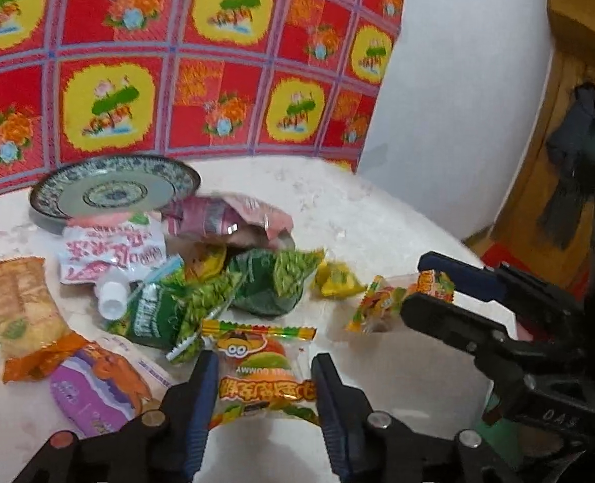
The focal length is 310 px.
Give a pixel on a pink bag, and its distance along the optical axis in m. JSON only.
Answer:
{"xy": [225, 212], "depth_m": 0.172}

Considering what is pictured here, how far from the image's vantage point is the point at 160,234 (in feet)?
0.592

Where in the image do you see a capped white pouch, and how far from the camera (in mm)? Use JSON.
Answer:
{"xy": [113, 254], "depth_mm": 157}

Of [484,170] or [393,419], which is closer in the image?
[393,419]

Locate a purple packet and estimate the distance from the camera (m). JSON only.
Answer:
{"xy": [87, 391], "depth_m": 0.096}

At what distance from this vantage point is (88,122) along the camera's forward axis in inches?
11.22

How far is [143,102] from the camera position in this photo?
32.0 centimetres

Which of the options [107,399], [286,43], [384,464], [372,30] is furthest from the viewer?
[372,30]

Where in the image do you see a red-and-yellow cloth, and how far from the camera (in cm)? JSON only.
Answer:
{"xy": [122, 61], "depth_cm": 27.3}

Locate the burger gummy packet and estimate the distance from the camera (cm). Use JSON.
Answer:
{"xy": [262, 379], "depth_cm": 10.4}

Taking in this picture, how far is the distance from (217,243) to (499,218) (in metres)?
3.008

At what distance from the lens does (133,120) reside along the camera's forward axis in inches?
12.77

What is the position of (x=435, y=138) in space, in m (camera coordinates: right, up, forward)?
(0.425, 0.323, 0.852)

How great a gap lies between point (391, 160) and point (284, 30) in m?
0.459

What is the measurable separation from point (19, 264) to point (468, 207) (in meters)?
1.786

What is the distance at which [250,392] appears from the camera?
0.318 feet

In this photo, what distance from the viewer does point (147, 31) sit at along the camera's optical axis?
0.887ft

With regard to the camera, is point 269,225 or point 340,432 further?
point 269,225

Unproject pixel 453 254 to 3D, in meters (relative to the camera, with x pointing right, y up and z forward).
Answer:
(0.181, -0.010, 0.327)

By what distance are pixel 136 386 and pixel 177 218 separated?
11.6cm

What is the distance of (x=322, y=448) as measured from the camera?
0.397 feet

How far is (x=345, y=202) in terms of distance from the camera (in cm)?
37.3

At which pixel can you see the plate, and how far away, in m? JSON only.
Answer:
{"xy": [113, 186], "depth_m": 0.281}
